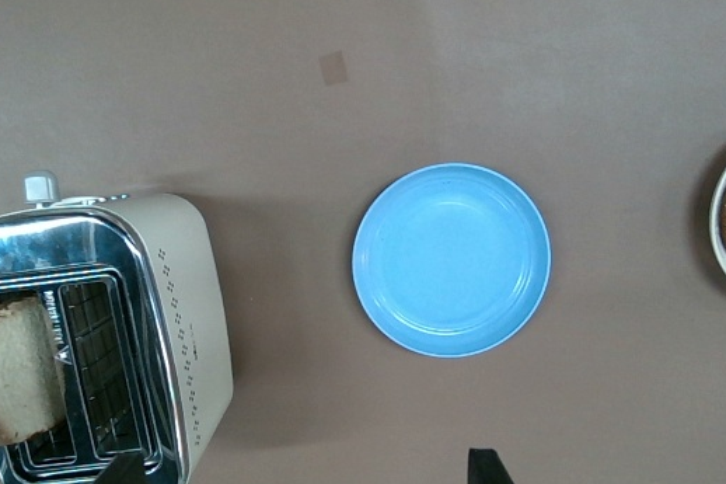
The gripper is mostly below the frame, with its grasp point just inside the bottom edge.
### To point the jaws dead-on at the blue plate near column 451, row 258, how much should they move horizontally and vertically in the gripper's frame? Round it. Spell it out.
right twelve centimetres / up two centimetres

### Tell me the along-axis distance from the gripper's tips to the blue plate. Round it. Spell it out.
forty centimetres

